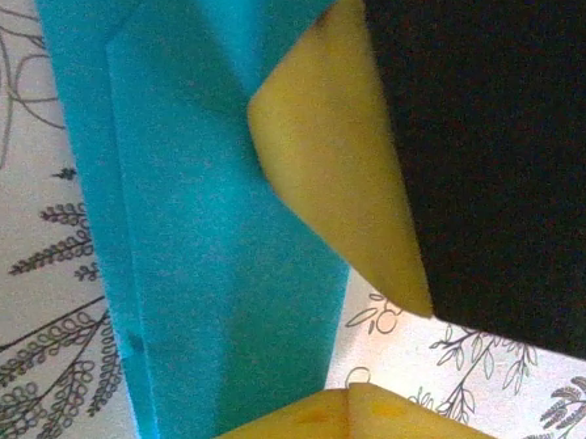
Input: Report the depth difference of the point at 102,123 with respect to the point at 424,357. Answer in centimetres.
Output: approx. -3.6 centimetres
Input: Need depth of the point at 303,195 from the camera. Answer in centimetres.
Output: approx. 7.0 centimetres
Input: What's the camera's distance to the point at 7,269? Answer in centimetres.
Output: approx. 7.0 centimetres
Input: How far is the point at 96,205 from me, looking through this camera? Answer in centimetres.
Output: approx. 7.4 centimetres
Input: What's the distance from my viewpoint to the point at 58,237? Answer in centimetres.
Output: approx. 7.2 centimetres
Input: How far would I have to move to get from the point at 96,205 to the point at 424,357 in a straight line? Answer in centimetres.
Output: approx. 7.3 centimetres
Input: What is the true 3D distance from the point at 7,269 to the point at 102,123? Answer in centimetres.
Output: approx. 2.3 centimetres
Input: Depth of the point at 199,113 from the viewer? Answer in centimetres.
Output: approx. 7.7 centimetres
